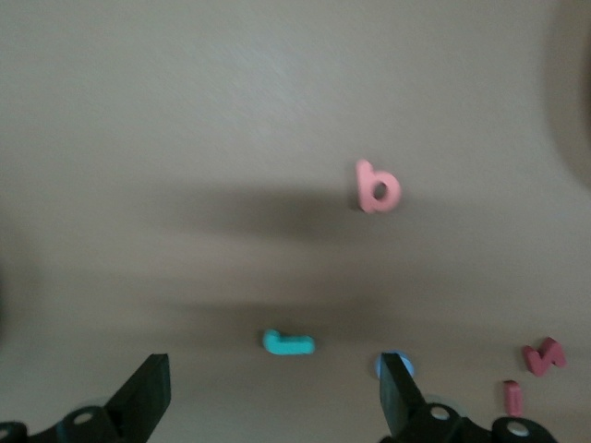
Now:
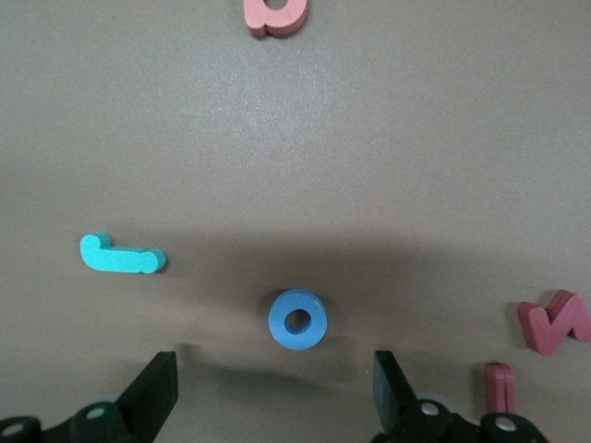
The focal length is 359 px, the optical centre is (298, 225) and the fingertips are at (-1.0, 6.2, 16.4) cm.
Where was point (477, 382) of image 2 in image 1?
[498, 392]
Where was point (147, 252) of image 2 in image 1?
[305, 341]
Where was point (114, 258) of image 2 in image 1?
[286, 347]
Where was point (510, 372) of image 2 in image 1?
[518, 386]
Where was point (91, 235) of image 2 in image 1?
[270, 334]
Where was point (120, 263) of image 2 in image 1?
[290, 349]
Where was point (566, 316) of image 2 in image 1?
[550, 353]
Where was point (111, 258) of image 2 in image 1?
[284, 347]
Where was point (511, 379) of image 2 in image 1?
[519, 391]
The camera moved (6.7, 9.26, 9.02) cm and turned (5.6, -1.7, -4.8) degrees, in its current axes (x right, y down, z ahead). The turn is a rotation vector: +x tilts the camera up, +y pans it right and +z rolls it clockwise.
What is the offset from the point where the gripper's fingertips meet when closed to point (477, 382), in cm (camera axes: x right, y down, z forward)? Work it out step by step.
In image 1: (498, 392)
Lens distortion: small
Corrected for the turn = (498, 392) rotated by (-5.6, 1.7, 4.8) degrees = (507, 459)
Parallax in y = 459 - 382 = 77 px
Pixels from centre = 459 - 225 = 234 px
Depth = (focal length * move down - pixels from centre * move ahead) / parallax = (359 * 9.26 - 234 * 9.02) / 77 = (3324.34 - 2110.68) / 77 = 1213.66 / 77 = 15.8 cm
Right of the camera ≈ 8.0 cm
Down from the camera ≈ 7.0 cm
From the fingertips = (right, down, depth) - fingertips = (8.0, 7.0, 15.8) - (-1.0, 6.2, 16.4) = (9.0, 0.8, -0.6) cm
Between the fingers? no
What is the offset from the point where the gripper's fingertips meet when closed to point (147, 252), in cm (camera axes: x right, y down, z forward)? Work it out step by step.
In image 1: (305, 341)
Lens distortion: small
Corrected for the turn = (305, 341) rotated by (-5.6, 1.7, 4.8) degrees = (305, 382)
Parallax in x = 305 - 147 = 158 px
Pixels from centre = 305 - 298 = 7 px
Depth = (focal length * move right - pixels from centre * move ahead) / parallax = (359 * 6.7 - 7 * 9.02) / 158 = (2405.3 - 63.14) / 158 = 2342.16 / 158 = 14.8 cm
Right of the camera = (x - centre x) * depth / focal length = (147 - 298) * 14.8 / 359 = -6.2 cm
Down from the camera = (y - centre y) * depth / focal length = (252 - 225) * 14.8 / 359 = 1.1 cm
From the fingertips = (right, down, depth) - fingertips = (-6.2, 1.1, 14.8) - (-1.0, 6.2, 16.4) = (-5.2, -5.1, -1.6) cm
Between the fingers? no
